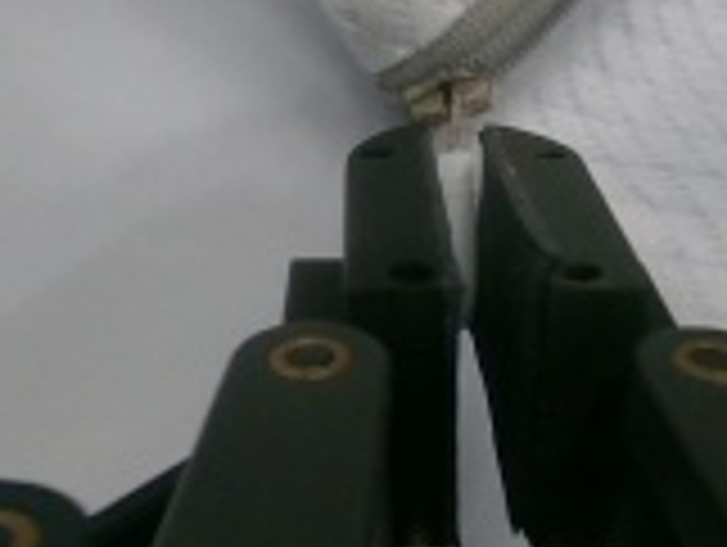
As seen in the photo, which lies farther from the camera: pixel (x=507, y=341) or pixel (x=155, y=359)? pixel (x=155, y=359)
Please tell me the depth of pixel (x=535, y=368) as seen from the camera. 8.2cm
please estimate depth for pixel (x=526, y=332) 8.4cm
